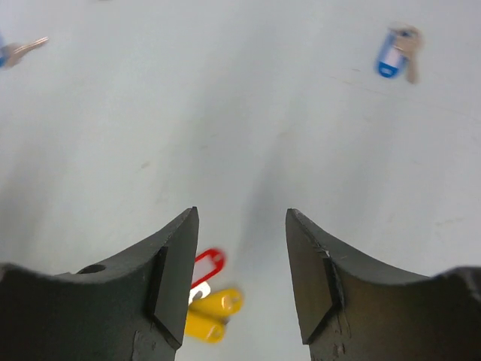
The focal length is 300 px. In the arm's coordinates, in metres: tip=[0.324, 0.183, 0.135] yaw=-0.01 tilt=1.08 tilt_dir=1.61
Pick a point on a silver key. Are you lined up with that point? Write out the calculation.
Silver key: pixel (16, 50)
Where the gripper would land if it went straight down: (256, 226)
Offset right in the image ~ -0.254 m
Offset up in the image ~ 0.187 m
Image right, in the arm's axes = (cos(yaw), sin(yaw)) = (cos(-0.01), sin(-0.01)) = (1.000, -0.010)
Image up, in the arm's axes = (-sin(yaw), cos(yaw)) = (0.010, 1.000)
Move = offset right * image right + offset up * image up = -0.254 * (1.000, -0.010) + 0.187 * (0.010, 1.000) = (-0.252, 0.190) m
Target = tip + move = (0.324, 0.183) + (-0.252, 0.190) = (0.072, 0.373) m
Length of the move = sqrt((-0.252)**2 + 0.190**2) = 0.316 m
Lined up (within 0.02 m)? 0.316 >= 0.02, so no
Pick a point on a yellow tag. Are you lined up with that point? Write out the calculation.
Yellow tag: pixel (222, 304)
Where the gripper would land if it went straight down: (256, 226)
Offset right in the image ~ -0.030 m
Offset up in the image ~ -0.066 m
Image right, in the arm's axes = (cos(yaw), sin(yaw)) = (cos(-0.01), sin(-0.01)) = (1.000, -0.010)
Image up, in the arm's axes = (-sin(yaw), cos(yaw)) = (0.010, 1.000)
Move = offset right * image right + offset up * image up = -0.030 * (1.000, -0.010) + (-0.066) * (0.010, 1.000) = (-0.031, -0.066) m
Target = tip + move = (0.324, 0.183) + (-0.031, -0.066) = (0.293, 0.117) m
Length of the move = sqrt((-0.031)**2 + (-0.066)**2) = 0.073 m
Lined up (within 0.02 m)? 0.073 >= 0.02, so no
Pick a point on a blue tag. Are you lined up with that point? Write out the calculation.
Blue tag: pixel (391, 62)
Where the gripper would land if it went straight down: (256, 226)
Offset right in the image ~ 0.130 m
Offset up in the image ~ 0.150 m
Image right, in the arm's axes = (cos(yaw), sin(yaw)) = (cos(-0.01), sin(-0.01)) = (1.000, -0.010)
Image up, in the arm's axes = (-sin(yaw), cos(yaw)) = (0.010, 1.000)
Move = offset right * image right + offset up * image up = 0.130 * (1.000, -0.010) + 0.150 * (0.010, 1.000) = (0.132, 0.149) m
Target = tip + move = (0.324, 0.183) + (0.132, 0.149) = (0.456, 0.332) m
Length of the move = sqrt(0.132**2 + 0.149**2) = 0.199 m
Lined up (within 0.02 m)? 0.199 >= 0.02, so no
